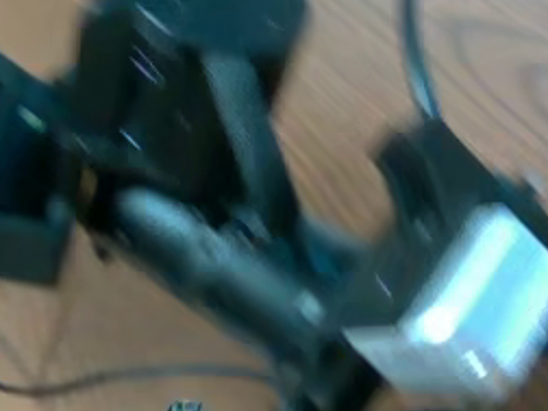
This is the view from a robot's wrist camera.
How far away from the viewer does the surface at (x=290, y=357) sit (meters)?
The surface at (x=290, y=357) sits about 0.248m away.
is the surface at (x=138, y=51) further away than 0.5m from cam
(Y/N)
N
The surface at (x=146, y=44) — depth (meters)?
Roughly 0.207m from the viewpoint.
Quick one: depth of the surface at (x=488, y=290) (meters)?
Looks like 0.175m.
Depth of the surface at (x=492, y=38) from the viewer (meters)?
The camera is 0.618m from the surface at (x=492, y=38).
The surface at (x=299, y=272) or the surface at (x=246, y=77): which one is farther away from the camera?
The surface at (x=299, y=272) is further away.
